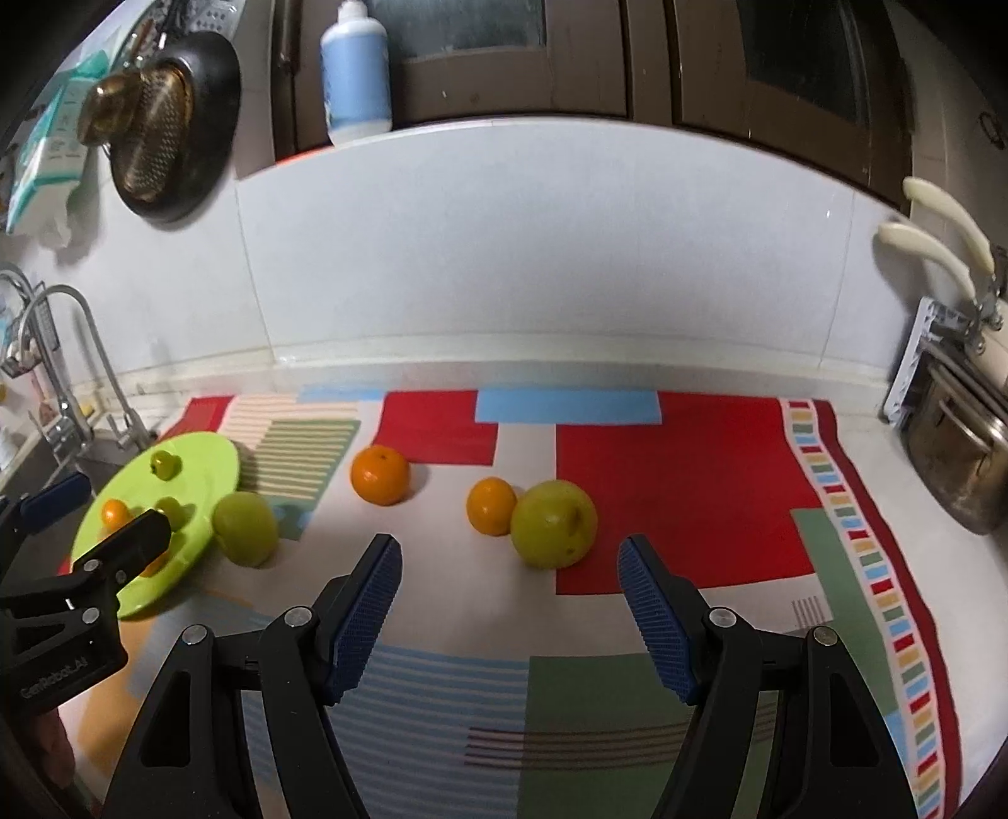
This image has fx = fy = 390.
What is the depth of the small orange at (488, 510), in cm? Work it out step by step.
Real size ~ 3.6 cm
Opposite edges: (483, 534), (496, 477)
Apparent size = sqrt((496 - 483)**2 + (534 - 477)**2) = 58 px
Distance from the camera = focal length * real size / apparent size = 390 * 3.6 / 58 = 24.2 cm
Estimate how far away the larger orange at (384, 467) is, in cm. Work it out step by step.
Real size ~ 4.0 cm
Opposite edges: (373, 504), (390, 447)
Apparent size = sqrt((390 - 373)**2 + (504 - 447)**2) = 59 px
Distance from the camera = focal length * real size / apparent size = 390 * 4.0 / 59 = 26.4 cm
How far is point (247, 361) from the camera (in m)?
0.36
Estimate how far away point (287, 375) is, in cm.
35.8
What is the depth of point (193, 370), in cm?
37.2
